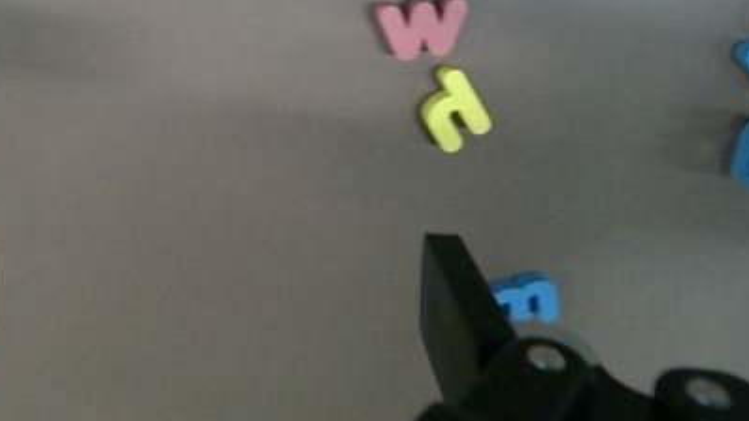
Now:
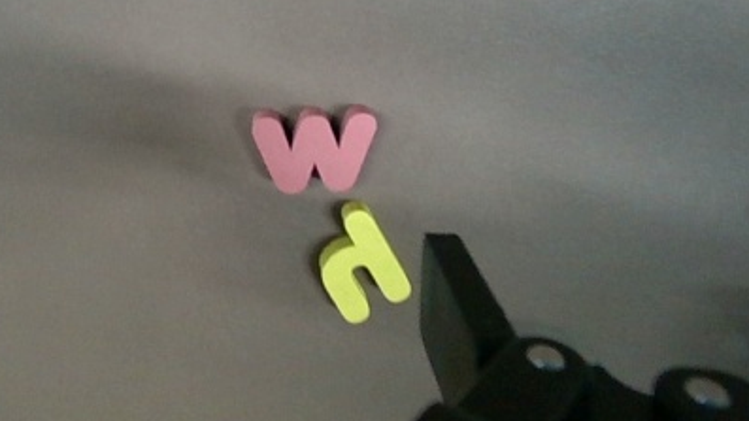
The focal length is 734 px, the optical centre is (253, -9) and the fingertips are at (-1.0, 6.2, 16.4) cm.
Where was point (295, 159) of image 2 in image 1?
[410, 34]
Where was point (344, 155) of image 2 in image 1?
[445, 30]
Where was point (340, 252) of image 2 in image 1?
[439, 102]
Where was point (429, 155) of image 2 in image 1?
[504, 26]
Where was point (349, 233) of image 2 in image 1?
[446, 87]
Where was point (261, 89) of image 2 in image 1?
out of view
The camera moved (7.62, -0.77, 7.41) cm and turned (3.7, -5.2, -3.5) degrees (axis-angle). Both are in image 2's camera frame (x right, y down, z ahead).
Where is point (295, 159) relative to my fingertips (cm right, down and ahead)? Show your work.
Same point in image 1: (410, 34)
Lens distortion: small
Corrected for the turn = (410, 34) rotated by (-3.7, 5.2, 3.5) degrees = (478, 95)
Parallax in x = 478 - 295 = 183 px
Pixels from centre = 478 - 253 = 225 px
Depth = (focal length · move right - pixels from centre · move ahead) / parallax = (734 · 7.62 - 225 · 7.41) / 183 = (5593.08 - 1667.25) / 183 = 3925.83 / 183 = 21.5 cm
Right of the camera = (x - centre x) · depth / focal length = (295 - 253) · 21.5 / 734 = 1.2 cm
Down from the camera = (y - centre y) · depth / focal length = (159 - (-9)) · 21.5 / 734 = 4.9 cm
From the fingertips = (right, down, depth) - fingertips = (1.2, 4.9, 21.5) - (-1.0, 6.2, 16.4) = (2.2, -1.3, 5.1) cm
Is that point where the fingertips would close? no
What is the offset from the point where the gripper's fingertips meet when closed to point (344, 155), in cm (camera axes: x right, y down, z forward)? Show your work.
Same point in image 1: (445, 30)
Lens distortion: small
Corrected for the turn = (445, 30) rotated by (-3.7, 5.2, 3.5) degrees = (515, 94)
Parallax in x = 515 - 344 = 171 px
Pixels from centre = 515 - 253 = 262 px
Depth = (focal length · move right - pixels from centre · move ahead) / parallax = (734 · 7.62 - 262 · 7.41) / 171 = (5593.08 - 1941.42) / 171 = 3651.66 / 171 = 21.4 cm
Right of the camera = (x - centre x) · depth / focal length = (344 - 253) · 21.4 / 734 = 2.7 cm
Down from the camera = (y - centre y) · depth / focal length = (155 - (-9)) · 21.4 / 734 = 4.8 cm
From the fingertips = (right, down, depth) - fingertips = (2.7, 4.8, 21.4) - (-1.0, 6.2, 16.4) = (3.7, -1.4, 5.0) cm
Is that point where the fingertips would close? no
